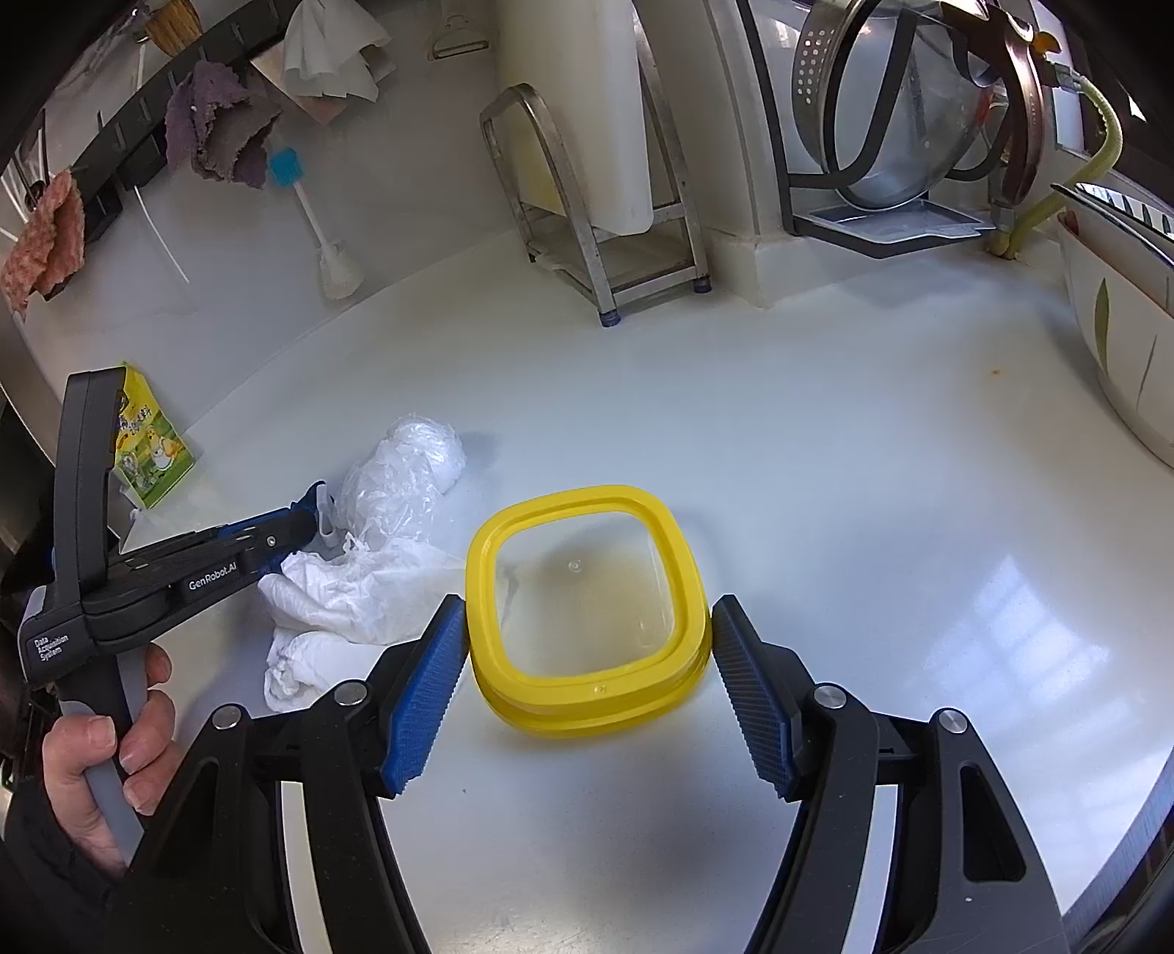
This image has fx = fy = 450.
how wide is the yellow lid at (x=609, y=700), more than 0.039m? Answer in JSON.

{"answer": true}

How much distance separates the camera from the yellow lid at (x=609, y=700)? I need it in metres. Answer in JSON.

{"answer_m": 0.098}

